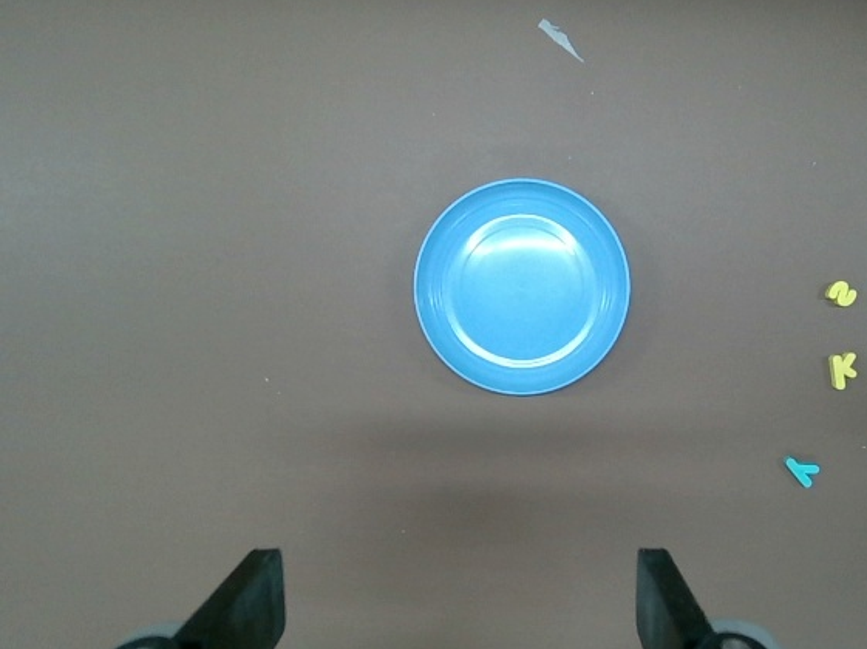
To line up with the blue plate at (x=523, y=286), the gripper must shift right.
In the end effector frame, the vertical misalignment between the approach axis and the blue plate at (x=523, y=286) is 7.3 cm up.
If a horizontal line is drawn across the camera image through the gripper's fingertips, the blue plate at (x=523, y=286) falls above it.
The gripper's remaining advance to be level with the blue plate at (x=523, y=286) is 40.6 cm.
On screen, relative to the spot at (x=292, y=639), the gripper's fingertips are higher.
